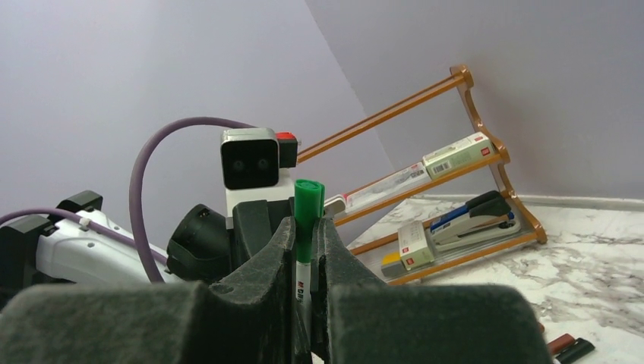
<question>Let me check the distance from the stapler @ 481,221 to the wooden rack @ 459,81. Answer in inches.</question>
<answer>Approx. 9.8 inches</answer>
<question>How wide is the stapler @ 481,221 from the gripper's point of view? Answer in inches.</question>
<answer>Approx. 2.9 inches</answer>
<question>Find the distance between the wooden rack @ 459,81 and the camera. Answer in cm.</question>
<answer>Approx. 53.7 centimetres</answer>
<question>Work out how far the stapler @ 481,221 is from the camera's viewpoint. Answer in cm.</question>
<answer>Approx. 58.6 centimetres</answer>
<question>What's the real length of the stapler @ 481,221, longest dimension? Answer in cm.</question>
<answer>Approx. 14.9 centimetres</answer>
